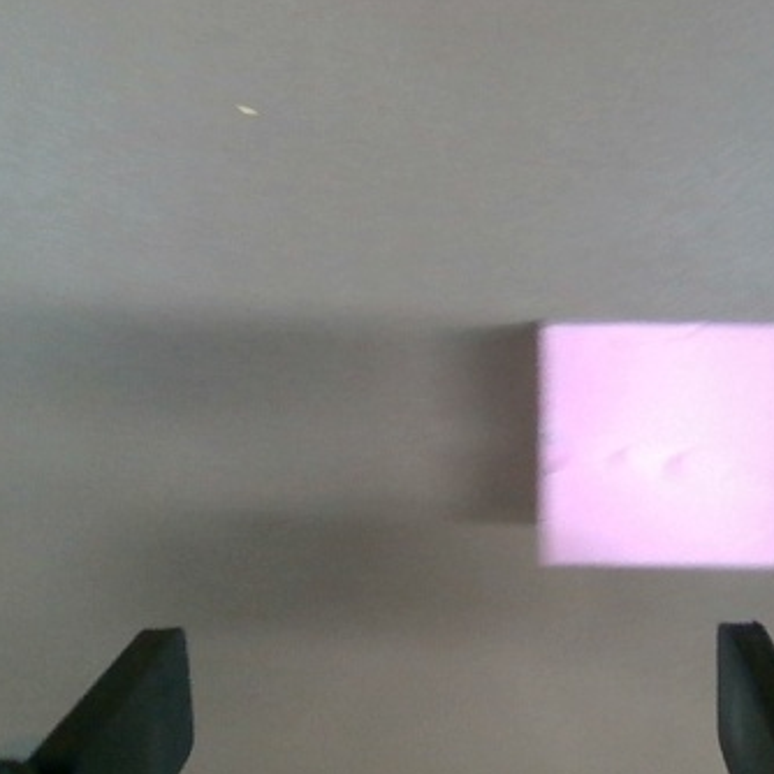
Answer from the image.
How far is the pink block at pixel (666, 420) beyond where the jaws currently end, along the gripper axis in centimeters?
approx. 6.2 cm
lateral delta fingertips to the pink block at pixel (666, 420)
In centimeters, please.
right: 4.9 cm
Going by the picture from the wrist, should the gripper shift up or shift down to point at the pink block at pixel (666, 420)?
up
